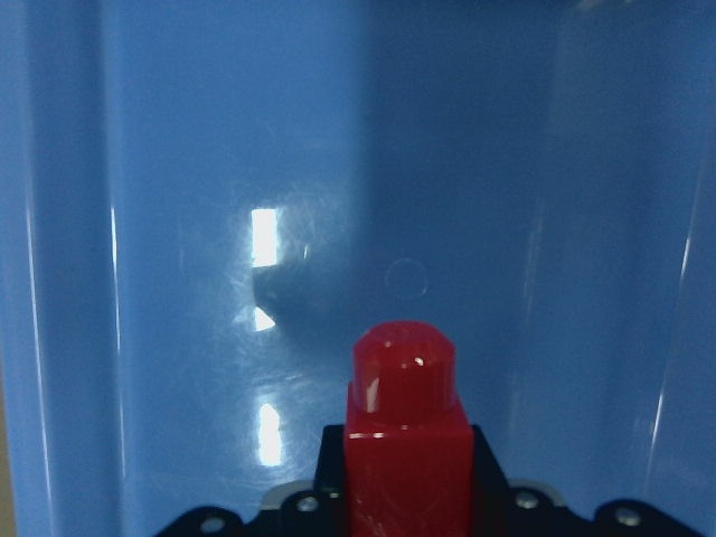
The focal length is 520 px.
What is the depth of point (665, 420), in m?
0.208
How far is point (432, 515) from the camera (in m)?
0.128
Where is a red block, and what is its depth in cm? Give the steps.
Pixel: (408, 433)
Opposite edges: (345, 429), (470, 429)
Size in pixels = 470 - 345 = 125 px
Physical size ~ 3.1 cm
Depth = focal length * physical size / size in pixels = 520 * 3.1 / 125 = 12.9 cm
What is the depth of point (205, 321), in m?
0.192
